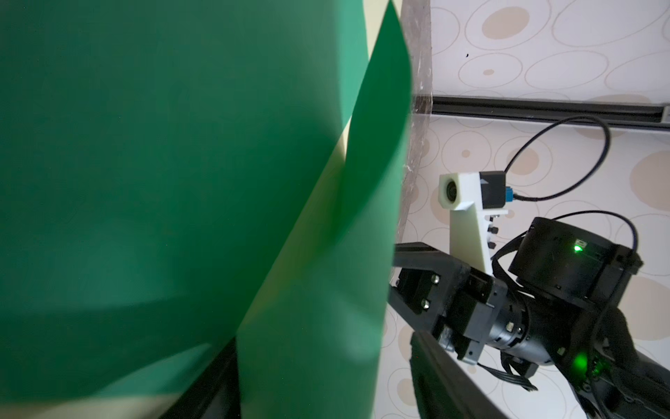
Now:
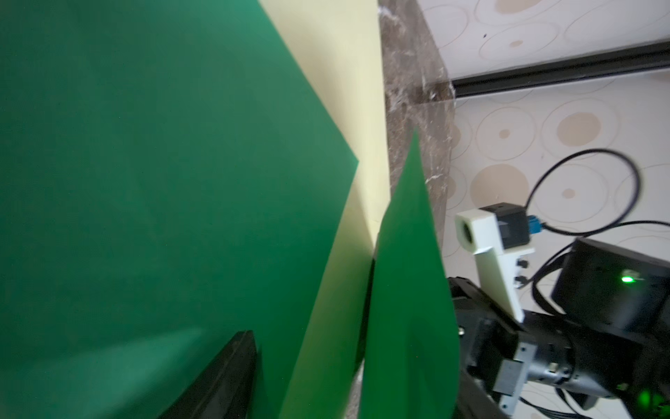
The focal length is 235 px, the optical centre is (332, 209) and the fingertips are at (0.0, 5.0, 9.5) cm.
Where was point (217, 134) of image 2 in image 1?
out of view
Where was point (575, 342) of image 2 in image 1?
[529, 307]
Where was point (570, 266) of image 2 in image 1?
[530, 239]
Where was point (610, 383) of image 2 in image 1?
[552, 347]
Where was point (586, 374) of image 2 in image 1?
[535, 336]
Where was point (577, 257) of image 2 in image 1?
[538, 230]
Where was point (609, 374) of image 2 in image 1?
[552, 338]
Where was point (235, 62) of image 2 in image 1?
out of view
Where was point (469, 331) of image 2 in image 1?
[444, 279]
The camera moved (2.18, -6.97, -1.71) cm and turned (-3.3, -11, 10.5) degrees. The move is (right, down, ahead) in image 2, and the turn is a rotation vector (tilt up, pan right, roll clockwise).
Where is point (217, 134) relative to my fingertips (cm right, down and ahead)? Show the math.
Same point in image 1: out of view, so can't triangulate
Estimated depth ≈ 8.7 cm
Right of the camera ≈ -4.2 cm
Down from the camera ≈ -2.6 cm
Offset = (right, down, depth) - fingertips = (-4.2, -2.6, 8.7) - (0.0, 5.0, 9.5) = (-4.2, -7.6, -0.8) cm
Would closing now pinch that exact spot? no
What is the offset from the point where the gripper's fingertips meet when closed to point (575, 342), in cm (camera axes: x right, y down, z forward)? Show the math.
Same point in image 1: (529, 307)
Lens distortion: small
With the camera's turn undone = (529, 307) rotated by (3.3, 11, -10.5) degrees = (634, 262)
Disparity in y = 262 - 342 = -80 px
Pixels from centre = 262 - 209 = 53 px
Depth = (focal length * move down - pixels from centre * move ahead) / disparity = (235 * (-6.97) - 53 * (-1.71)) / (-80) = (-1637.95 - (-90.63)) / (-80) = -1547.32 / (-80) = 19.3 cm
Right of the camera ≈ 20.2 cm
Down from the camera ≈ 10.2 cm
Offset = (right, down, depth) - fingertips = (20.2, 10.2, 19.3) - (0.0, 5.0, 9.5) = (20.2, 5.2, 9.8) cm
Would closing now pinch that exact spot? no
